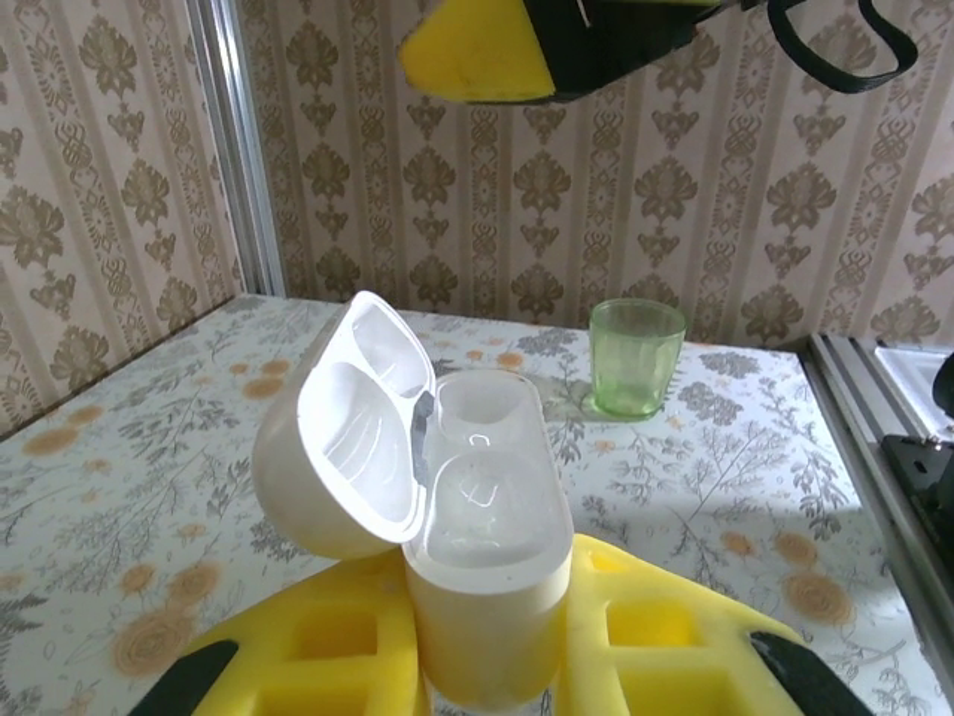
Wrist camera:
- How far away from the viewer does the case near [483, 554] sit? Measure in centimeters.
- I'd estimate 6.8 cm.
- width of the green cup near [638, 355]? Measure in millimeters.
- Approximately 74 mm.
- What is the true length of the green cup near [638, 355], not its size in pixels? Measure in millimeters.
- It comes to about 109 mm.
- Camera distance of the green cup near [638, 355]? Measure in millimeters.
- That's 488 mm.
